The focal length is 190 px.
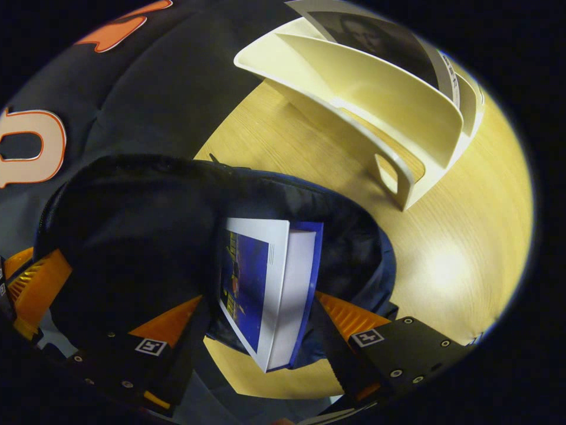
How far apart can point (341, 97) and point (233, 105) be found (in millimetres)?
308

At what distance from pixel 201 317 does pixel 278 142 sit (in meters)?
0.34

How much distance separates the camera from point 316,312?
0.389 ft

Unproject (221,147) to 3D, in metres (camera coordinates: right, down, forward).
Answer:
(-0.148, -0.187, 0.436)

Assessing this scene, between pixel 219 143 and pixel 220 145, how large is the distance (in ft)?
0.03

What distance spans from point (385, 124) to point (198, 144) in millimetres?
468

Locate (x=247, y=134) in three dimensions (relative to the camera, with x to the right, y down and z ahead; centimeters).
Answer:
(-7.5, -20.3, 39.6)

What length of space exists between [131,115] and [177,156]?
19.7cm

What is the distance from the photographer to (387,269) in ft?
0.60

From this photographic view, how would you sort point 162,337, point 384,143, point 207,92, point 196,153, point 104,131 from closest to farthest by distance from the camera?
point 162,337 → point 384,143 → point 104,131 → point 207,92 → point 196,153

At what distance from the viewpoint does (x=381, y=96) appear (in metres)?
0.20

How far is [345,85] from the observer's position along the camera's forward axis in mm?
229

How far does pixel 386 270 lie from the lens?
18.4cm

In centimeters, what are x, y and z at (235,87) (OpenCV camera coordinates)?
(-10.1, -36.0, 37.3)

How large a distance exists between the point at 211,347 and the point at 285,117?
61.5 cm

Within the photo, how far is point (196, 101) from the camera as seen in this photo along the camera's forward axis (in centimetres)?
34.2

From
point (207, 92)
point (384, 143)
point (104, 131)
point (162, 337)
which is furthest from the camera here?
point (207, 92)

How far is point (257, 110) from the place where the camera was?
0.39 m

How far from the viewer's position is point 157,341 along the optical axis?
0.06m

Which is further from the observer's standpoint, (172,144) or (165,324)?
(172,144)

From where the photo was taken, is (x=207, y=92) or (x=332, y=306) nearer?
(x=332, y=306)

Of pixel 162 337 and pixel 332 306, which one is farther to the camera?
pixel 332 306

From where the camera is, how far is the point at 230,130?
43.1 cm
